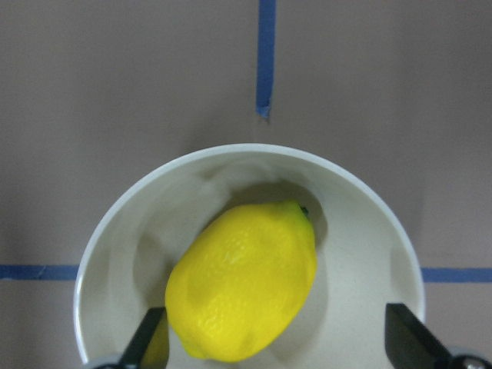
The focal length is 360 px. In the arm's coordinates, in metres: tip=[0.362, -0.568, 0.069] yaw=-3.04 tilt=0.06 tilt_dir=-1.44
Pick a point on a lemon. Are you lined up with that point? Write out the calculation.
Lemon: at (240, 284)
Going straight down, the gripper lands at: (273, 313)
Error right in the picture ≈ -0.015 m
Error up in the picture ≈ 0.014 m
Picture right, in the arm's axes = (cos(yaw), sin(yaw)) = (cos(-3.04), sin(-3.04)) = (-0.995, -0.101)
Picture up, in the arm's axes = (-sin(yaw), cos(yaw)) = (0.101, -0.995)
Move = error right * picture right + error up * picture up = -0.015 * (-0.995, -0.101) + 0.014 * (0.101, -0.995) = (0.016, -0.012) m
New position = tip + move = (0.362, -0.568) + (0.016, -0.012) = (0.378, -0.580) m
Length of the move = sqrt(0.016^2 + (-0.012)^2) = 0.02000 m
Lined up (within 0.02 m)? 0.02000 >= 0.02, so no
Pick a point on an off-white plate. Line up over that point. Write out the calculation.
Off-white plate: at (367, 265)
Going straight down, the gripper lands at: (273, 313)
Error right in the picture ≈ 0.051 m
Error up in the picture ≈ 0.013 m
Picture right, in the arm's axes = (cos(yaw), sin(yaw)) = (cos(-3.04), sin(-3.04)) = (-0.995, -0.101)
Picture up, in the arm's axes = (-sin(yaw), cos(yaw)) = (0.101, -0.995)
Move = error right * picture right + error up * picture up = 0.051 * (-0.995, -0.101) + 0.013 * (0.101, -0.995) = (-0.049, -0.018) m
New position = tip + move = (0.362, -0.568) + (-0.049, -0.018) = (0.313, -0.586) m
Length of the move = sqrt((-0.049)^2 + (-0.018)^2) = 0.052 m
Lined up to begin with (within 0.02 m)? 0.052 >= 0.02, so no
